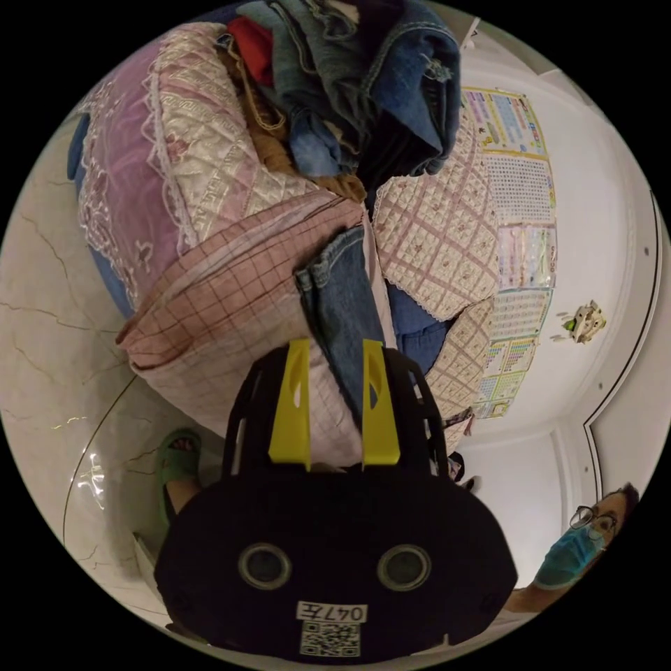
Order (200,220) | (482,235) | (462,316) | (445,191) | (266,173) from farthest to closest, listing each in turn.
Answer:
(462,316), (482,235), (445,191), (266,173), (200,220)

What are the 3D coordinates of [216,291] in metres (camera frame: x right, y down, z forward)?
(-0.108, -0.046, 0.154)

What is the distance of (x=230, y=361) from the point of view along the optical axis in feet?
0.600

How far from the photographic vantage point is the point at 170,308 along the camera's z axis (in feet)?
0.457

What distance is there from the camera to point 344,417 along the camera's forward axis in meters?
0.321

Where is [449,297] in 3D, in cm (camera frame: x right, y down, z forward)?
(58.5, -23.4, 91.4)

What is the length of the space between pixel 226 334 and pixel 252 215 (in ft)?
0.409

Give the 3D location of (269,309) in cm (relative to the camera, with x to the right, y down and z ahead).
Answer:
(-6.7, -3.2, 18.8)

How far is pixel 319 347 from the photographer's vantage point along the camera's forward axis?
0.853ft

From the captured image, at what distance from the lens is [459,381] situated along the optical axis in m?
1.325

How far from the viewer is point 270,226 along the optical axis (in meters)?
0.187

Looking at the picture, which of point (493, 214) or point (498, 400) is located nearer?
point (493, 214)

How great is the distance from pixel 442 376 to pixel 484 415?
2.063 metres

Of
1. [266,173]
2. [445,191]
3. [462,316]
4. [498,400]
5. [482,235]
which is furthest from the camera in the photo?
[498,400]

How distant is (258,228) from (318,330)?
0.458 ft

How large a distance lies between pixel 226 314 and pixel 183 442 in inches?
29.48

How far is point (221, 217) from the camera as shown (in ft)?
0.474

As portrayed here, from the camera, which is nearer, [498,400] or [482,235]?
[482,235]

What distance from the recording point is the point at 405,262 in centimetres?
77.2

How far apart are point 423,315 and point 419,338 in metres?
0.191

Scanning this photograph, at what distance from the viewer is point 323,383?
0.913 ft

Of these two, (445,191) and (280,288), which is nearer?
(280,288)

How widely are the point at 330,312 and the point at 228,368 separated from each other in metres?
0.140
